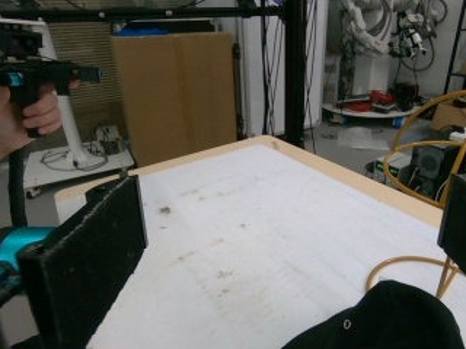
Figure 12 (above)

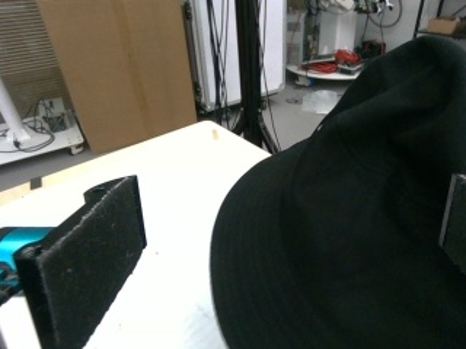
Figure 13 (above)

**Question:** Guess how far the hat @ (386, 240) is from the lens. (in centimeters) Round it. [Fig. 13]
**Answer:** approximately 17 centimetres

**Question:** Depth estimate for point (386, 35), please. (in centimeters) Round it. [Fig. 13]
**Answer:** approximately 298 centimetres

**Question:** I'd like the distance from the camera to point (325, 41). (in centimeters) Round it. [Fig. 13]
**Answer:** approximately 282 centimetres

